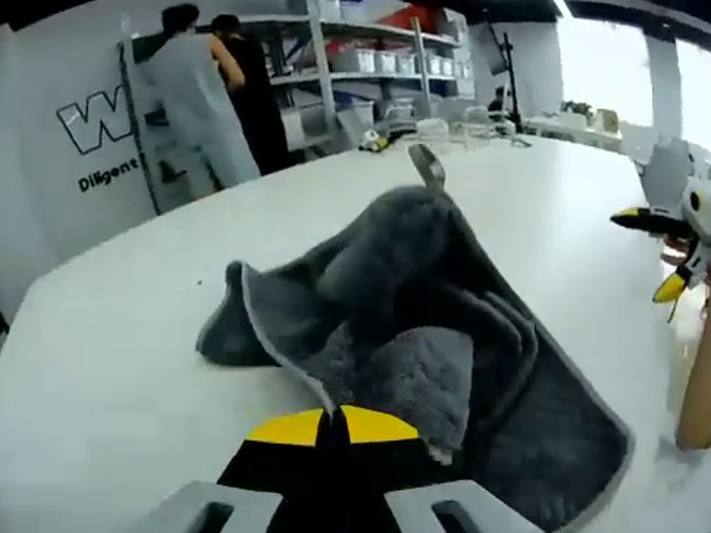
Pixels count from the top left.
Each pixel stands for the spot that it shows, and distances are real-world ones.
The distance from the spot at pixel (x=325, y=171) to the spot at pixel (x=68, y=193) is 214.4 cm.
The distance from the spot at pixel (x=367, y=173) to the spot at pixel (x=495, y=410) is 81.4 cm.
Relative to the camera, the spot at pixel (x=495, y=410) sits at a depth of 19.6 cm.
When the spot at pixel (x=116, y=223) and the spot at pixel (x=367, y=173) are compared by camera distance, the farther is the spot at pixel (x=116, y=223).
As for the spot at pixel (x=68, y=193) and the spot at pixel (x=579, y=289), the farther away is the spot at pixel (x=68, y=193).
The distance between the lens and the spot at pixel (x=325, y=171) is 101.6 cm.
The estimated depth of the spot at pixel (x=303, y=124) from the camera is 260.5 cm.
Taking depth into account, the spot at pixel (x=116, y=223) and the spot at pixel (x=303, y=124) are 184.7 cm apart.
